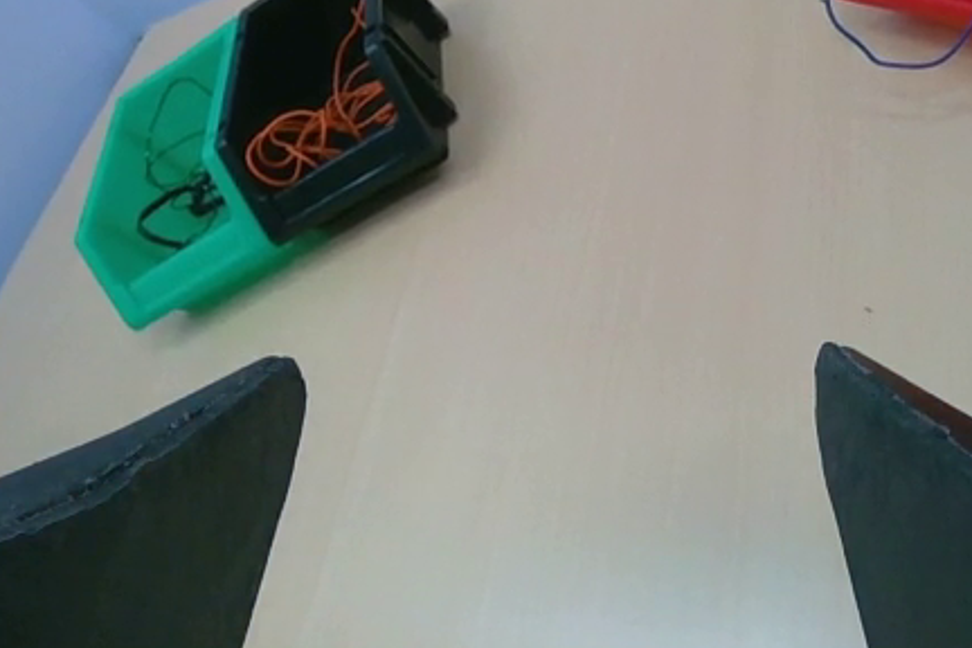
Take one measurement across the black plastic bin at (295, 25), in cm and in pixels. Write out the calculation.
Physical size ≈ 15.8 cm
Edge pixels: (225, 164), (444, 18)
Apparent size = √((444 - 225)² + (164 - 18)²) = 263 px
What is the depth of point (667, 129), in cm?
43.1
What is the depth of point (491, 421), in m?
0.392
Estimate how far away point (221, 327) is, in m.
0.542
